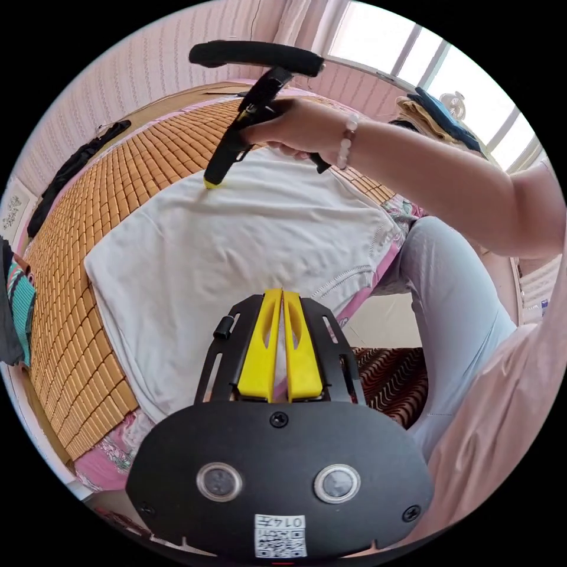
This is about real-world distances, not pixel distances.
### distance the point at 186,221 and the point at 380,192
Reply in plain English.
0.375 m or so.

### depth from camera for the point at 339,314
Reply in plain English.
It's about 0.214 m away.

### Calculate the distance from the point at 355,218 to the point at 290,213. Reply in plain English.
Best guess: 0.105 m.

